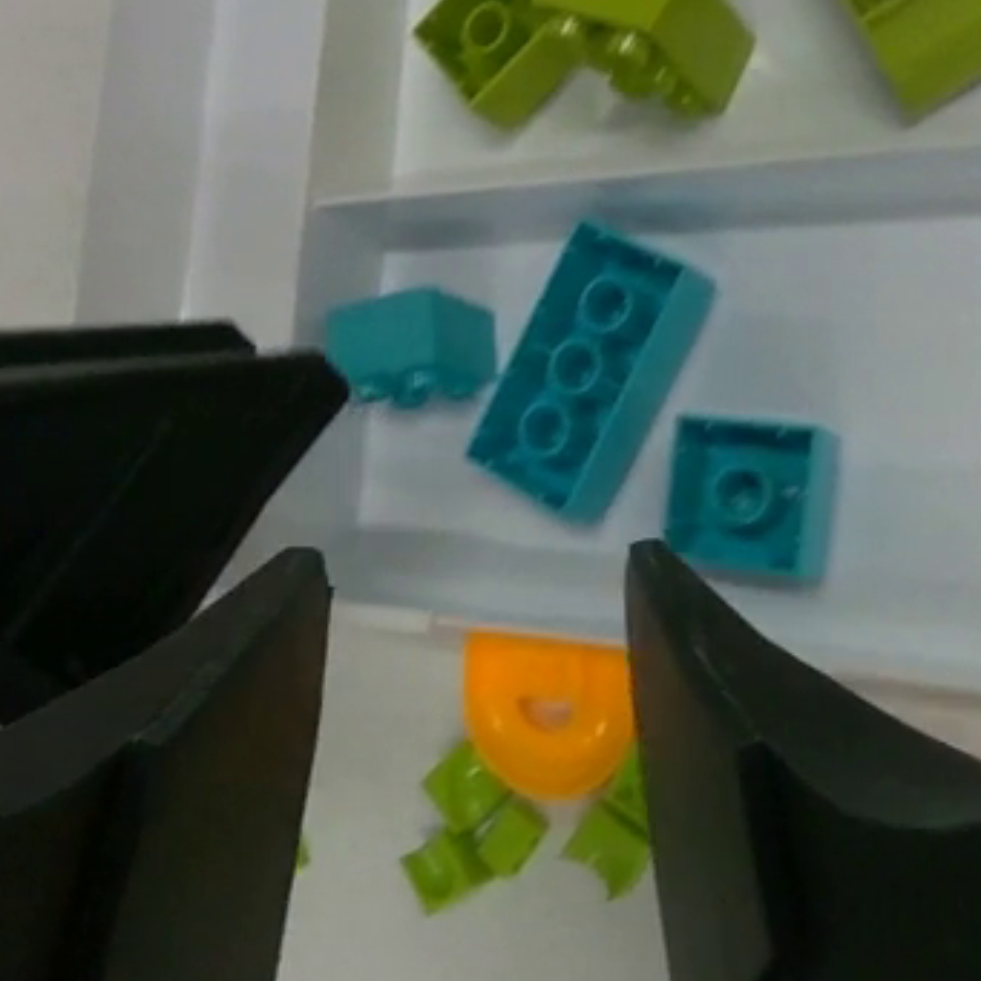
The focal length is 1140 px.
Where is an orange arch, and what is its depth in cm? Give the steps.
Pixel: (550, 723)
Edge pixels: (549, 640), (549, 798)
Span in the image = 798 − 640 = 158 px
Real span ≈ 3.7 cm
Distance = focal length × real span / span in the image = 1140 × 3.7 / 158 = 26.7 cm
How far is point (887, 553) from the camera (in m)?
0.243
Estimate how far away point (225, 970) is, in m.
0.099
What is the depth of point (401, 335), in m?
0.274
